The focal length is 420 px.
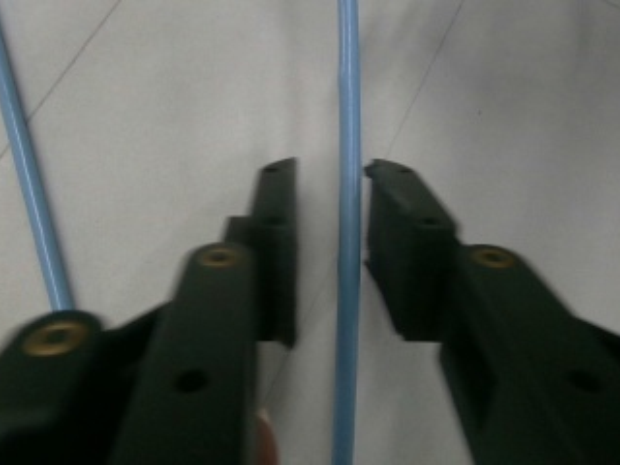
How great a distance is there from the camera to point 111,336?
64 millimetres

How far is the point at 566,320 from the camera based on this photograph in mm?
61

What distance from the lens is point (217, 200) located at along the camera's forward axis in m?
0.114

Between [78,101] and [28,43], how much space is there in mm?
24

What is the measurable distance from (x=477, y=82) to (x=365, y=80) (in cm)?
3.6

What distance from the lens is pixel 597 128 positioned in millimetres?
133

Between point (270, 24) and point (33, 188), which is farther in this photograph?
point (270, 24)

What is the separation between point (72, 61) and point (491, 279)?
0.123 m

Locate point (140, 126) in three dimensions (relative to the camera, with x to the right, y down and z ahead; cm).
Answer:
(-4.7, -2.9, 11.6)

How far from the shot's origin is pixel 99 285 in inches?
4.14

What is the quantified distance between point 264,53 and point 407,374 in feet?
0.328

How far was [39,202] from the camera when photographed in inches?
4.23

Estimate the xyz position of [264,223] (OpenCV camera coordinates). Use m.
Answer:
(-0.009, -0.002, 0.079)

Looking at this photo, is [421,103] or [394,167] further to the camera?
[421,103]

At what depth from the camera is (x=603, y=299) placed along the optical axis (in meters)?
0.120

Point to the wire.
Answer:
(345, 223)

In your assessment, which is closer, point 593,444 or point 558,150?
point 593,444

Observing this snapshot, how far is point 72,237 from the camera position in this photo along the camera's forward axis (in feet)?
0.351
